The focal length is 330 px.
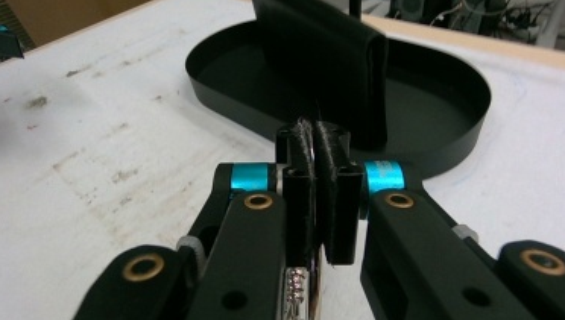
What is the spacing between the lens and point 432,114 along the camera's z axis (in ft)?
0.91

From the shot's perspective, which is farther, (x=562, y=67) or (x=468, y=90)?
(x=562, y=67)

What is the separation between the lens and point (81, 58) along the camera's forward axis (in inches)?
18.42

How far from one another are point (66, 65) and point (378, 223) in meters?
0.52

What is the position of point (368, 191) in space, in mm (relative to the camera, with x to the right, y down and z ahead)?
(23, 9, 88)

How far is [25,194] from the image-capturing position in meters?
0.27

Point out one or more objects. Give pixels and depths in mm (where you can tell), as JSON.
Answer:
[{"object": "thin metal ring", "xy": [315, 301]}, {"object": "tray", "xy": [445, 106], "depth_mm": 283}]

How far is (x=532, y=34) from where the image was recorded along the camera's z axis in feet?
5.18

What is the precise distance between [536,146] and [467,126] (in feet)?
0.16

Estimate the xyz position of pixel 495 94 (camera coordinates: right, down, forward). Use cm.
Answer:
(18.5, -5.7, 28.6)

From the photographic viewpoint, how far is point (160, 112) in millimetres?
336

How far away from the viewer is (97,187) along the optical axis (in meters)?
0.27

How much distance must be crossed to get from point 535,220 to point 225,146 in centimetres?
22.4

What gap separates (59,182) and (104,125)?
79mm

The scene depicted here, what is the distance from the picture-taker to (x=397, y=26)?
44.6 centimetres

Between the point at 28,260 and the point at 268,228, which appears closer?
the point at 268,228

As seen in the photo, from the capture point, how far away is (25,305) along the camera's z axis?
198mm

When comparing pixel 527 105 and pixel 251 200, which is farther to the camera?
pixel 527 105
